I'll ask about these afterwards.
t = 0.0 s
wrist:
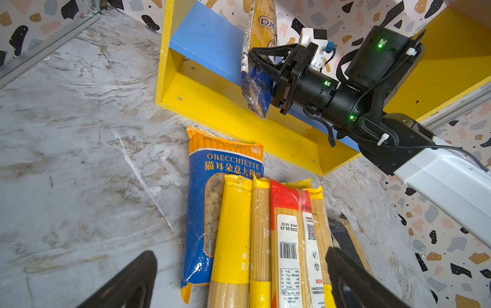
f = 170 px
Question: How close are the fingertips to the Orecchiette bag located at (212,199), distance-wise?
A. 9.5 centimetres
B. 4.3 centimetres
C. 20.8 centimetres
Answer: C. 20.8 centimetres

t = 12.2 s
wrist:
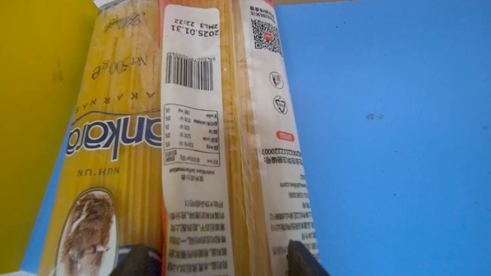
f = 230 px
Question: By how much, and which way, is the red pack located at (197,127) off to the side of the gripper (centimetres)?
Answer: 0.9 centimetres left

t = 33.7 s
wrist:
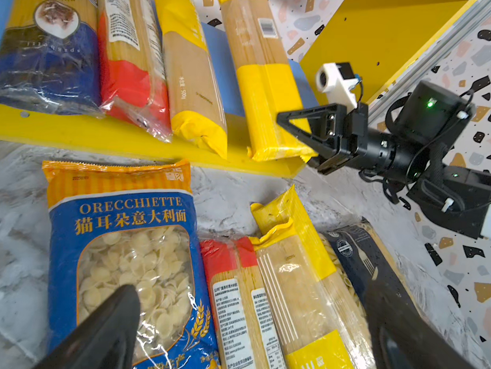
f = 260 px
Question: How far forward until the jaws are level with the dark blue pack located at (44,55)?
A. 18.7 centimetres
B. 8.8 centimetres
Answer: A. 18.7 centimetres

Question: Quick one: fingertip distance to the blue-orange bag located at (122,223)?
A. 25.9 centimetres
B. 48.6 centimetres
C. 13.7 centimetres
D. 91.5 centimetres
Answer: A. 25.9 centimetres

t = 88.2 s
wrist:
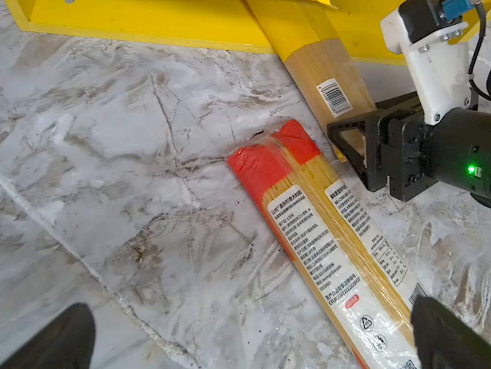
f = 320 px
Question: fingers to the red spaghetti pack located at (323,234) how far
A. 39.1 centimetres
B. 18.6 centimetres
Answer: B. 18.6 centimetres

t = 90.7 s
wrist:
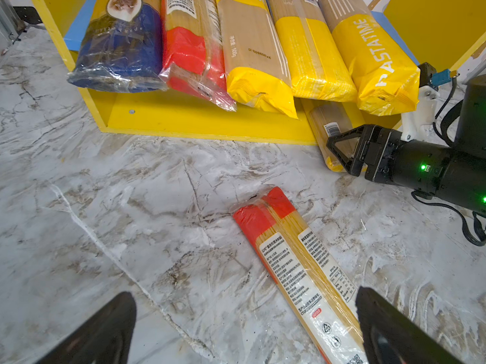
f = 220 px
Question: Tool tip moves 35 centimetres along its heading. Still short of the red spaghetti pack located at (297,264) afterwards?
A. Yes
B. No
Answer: B. No

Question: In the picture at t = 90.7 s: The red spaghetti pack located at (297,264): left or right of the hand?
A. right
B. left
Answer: A. right

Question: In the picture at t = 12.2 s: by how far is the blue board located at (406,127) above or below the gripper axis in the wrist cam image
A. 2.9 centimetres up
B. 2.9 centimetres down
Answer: A. 2.9 centimetres up

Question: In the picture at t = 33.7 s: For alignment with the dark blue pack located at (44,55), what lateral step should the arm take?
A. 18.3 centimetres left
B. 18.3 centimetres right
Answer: A. 18.3 centimetres left

